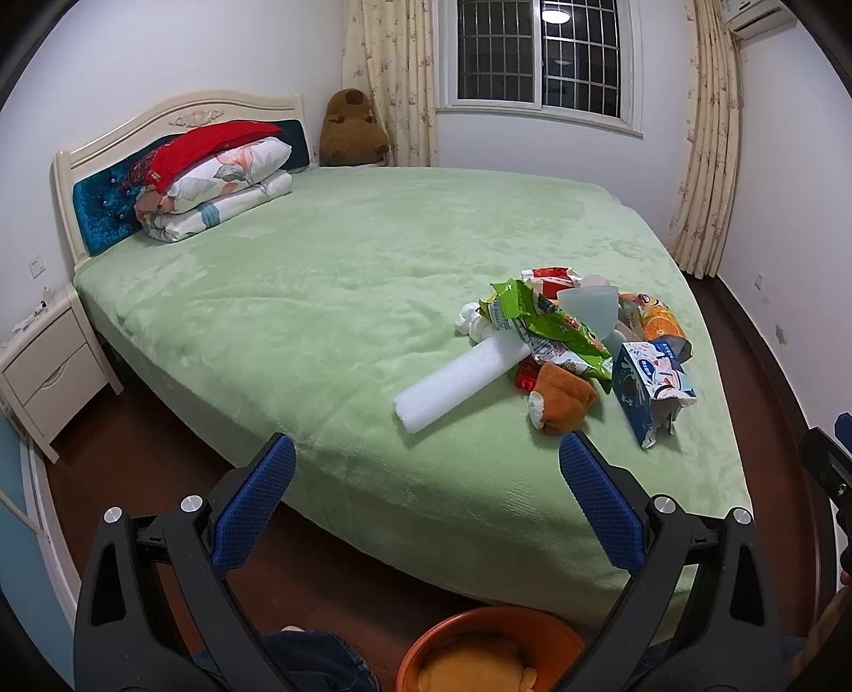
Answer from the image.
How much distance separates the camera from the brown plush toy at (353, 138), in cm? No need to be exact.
That's 198 cm.
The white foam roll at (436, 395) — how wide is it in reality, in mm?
My estimate is 31 mm.
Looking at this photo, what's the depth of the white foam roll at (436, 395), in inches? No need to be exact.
Its depth is about 10 in.
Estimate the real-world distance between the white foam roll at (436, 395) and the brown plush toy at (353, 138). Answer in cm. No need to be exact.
About 239 cm apart.
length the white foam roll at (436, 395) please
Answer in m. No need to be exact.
I'd say 0.12 m.
